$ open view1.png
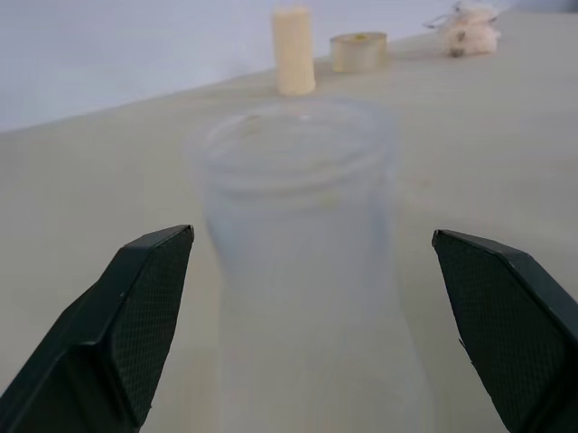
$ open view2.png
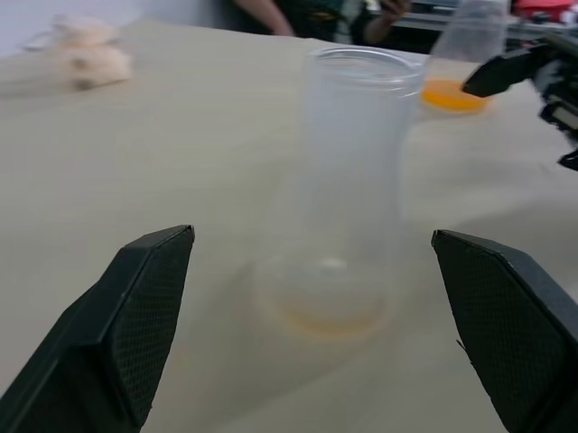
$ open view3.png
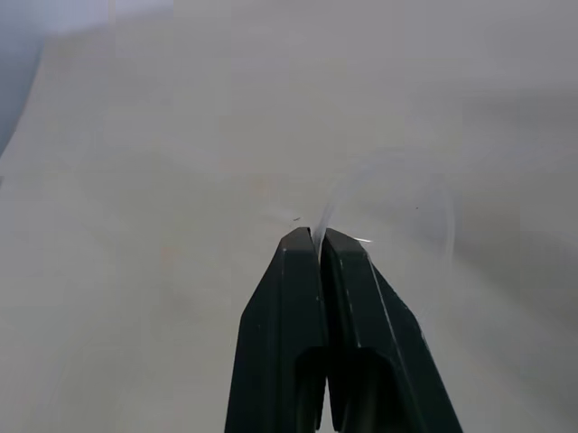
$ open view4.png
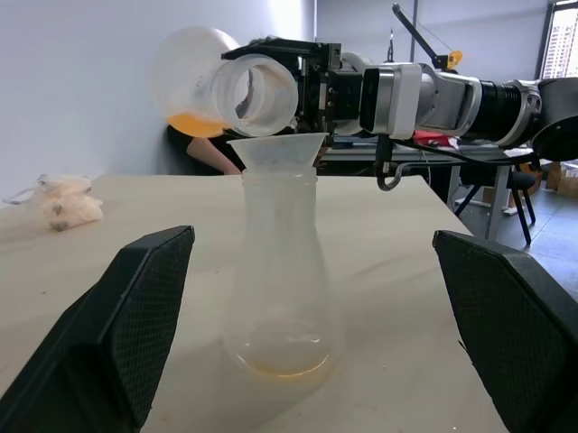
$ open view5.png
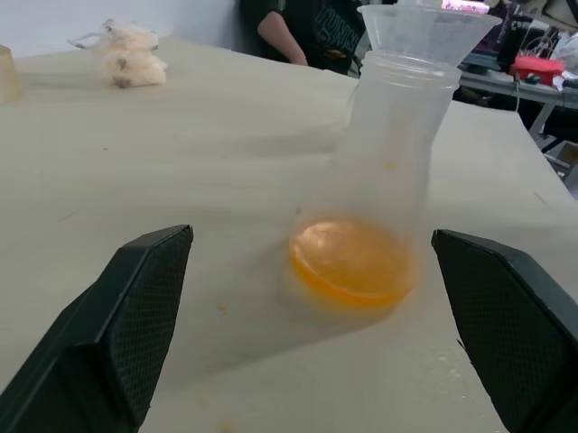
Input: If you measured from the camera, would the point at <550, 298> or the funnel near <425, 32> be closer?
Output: point at <550, 298>
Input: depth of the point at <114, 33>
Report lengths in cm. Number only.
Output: 46.3
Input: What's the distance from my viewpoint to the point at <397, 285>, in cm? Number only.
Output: 20.5
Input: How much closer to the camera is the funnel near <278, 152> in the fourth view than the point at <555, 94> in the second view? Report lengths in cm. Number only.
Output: 5.3
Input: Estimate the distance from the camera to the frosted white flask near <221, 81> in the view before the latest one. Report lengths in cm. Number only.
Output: 22.0
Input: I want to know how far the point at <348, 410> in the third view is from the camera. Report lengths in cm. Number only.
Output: 6.4
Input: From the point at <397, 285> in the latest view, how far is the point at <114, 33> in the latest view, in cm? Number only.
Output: 48.0
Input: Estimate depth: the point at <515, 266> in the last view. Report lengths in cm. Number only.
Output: 7.1
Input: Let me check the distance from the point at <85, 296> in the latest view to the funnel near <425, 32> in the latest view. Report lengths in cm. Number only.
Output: 14.7
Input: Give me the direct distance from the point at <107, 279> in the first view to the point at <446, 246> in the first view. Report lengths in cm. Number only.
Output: 8.3
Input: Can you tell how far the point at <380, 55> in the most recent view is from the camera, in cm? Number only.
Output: 15.1
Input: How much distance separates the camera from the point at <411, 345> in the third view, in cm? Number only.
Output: 6.0
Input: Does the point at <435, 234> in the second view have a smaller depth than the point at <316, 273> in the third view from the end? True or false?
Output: false
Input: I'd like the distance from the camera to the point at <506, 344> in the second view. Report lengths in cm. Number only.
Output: 6.8
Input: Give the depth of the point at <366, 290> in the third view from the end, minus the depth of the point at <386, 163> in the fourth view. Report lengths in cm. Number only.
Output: -23.7
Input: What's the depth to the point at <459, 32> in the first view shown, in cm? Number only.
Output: 57.9
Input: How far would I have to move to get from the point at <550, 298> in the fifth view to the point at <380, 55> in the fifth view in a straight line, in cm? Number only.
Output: 12.2
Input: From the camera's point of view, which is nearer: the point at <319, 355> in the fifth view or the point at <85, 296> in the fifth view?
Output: point at <85, 296> in the fifth view
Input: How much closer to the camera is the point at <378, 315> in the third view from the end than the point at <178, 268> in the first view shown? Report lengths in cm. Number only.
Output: 2.6
